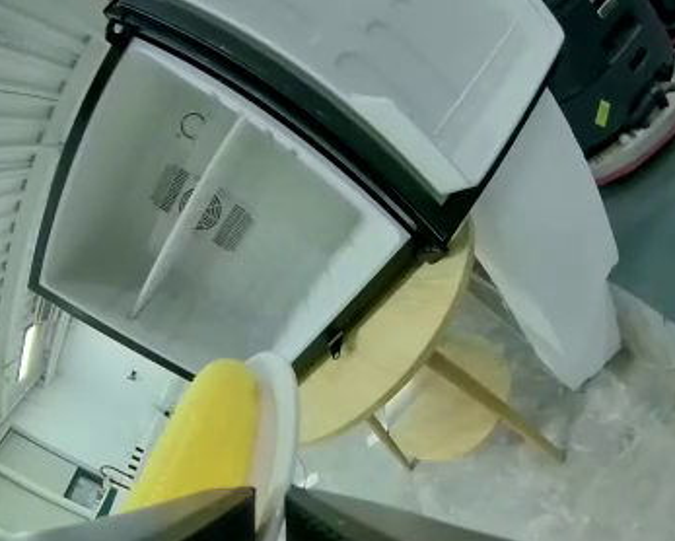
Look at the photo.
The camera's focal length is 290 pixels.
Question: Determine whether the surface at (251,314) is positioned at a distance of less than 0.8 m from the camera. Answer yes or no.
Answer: Yes.

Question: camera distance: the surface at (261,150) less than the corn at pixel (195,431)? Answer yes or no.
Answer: No.

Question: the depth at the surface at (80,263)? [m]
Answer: That's 0.393 m.

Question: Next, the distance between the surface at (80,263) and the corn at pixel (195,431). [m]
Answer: ~0.478 m

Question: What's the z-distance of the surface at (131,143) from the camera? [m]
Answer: Roughly 0.407 m from the viewpoint.

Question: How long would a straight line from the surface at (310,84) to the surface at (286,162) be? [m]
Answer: The distance is about 0.250 m.

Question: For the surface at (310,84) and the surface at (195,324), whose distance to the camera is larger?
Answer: The surface at (195,324), by depth.

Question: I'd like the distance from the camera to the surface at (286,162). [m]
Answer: The camera is 0.534 m from the surface at (286,162).

